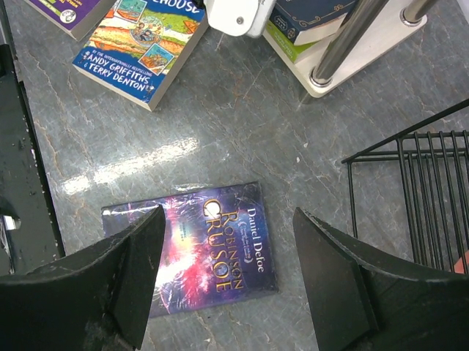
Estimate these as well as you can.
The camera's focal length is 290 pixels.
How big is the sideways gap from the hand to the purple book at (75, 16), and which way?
left by 22.8 centimetres
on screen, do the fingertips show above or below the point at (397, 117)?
below
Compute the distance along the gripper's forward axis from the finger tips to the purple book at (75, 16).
37.2 centimetres
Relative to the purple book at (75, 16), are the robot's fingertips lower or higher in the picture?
lower
